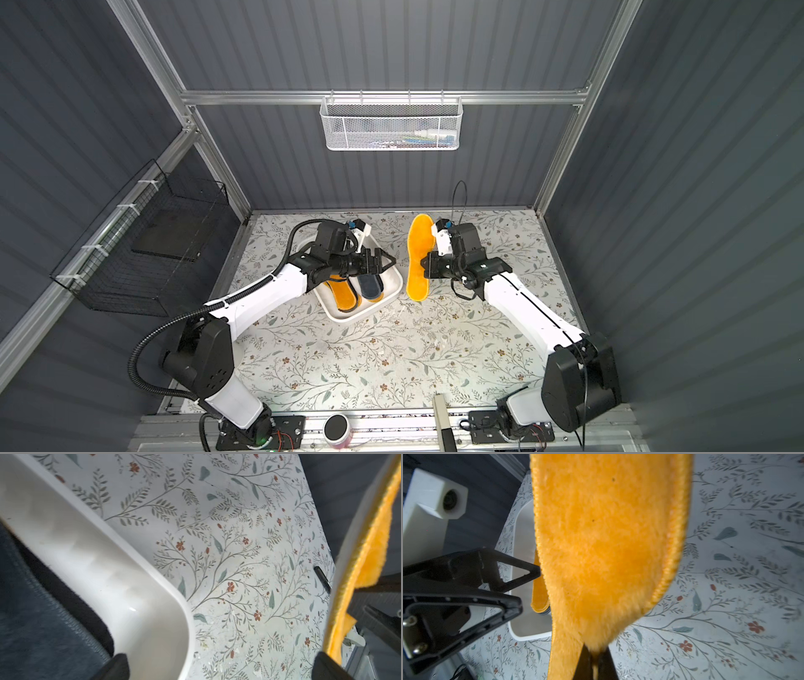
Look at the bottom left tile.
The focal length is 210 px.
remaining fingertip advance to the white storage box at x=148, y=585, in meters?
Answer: 0.096 m
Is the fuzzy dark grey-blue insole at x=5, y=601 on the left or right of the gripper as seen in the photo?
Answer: left
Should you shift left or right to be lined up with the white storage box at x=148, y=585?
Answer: left
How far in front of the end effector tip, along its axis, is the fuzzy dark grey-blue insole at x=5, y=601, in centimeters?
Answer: 5.5 cm
